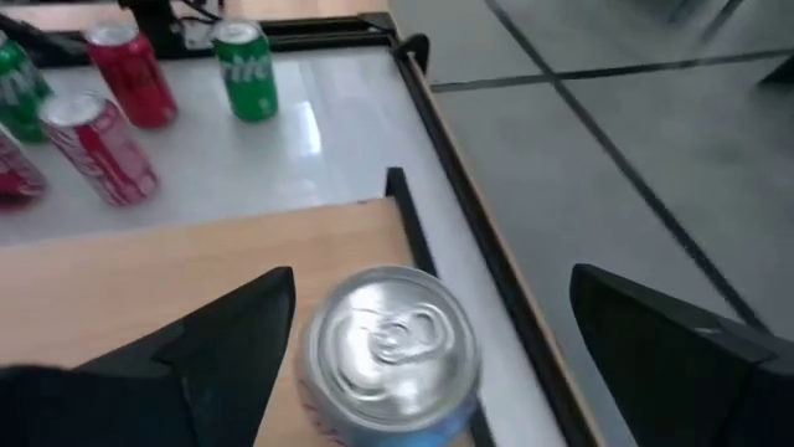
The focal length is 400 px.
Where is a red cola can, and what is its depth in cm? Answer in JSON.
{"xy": [22, 184], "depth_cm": 44.1}
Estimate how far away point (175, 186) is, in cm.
49.3
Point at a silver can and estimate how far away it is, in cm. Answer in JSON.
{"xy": [387, 360], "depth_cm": 12.5}
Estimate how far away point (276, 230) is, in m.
0.296
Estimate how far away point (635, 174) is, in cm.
185.2
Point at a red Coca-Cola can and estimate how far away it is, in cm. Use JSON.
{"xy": [119, 47], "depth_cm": 45.3}
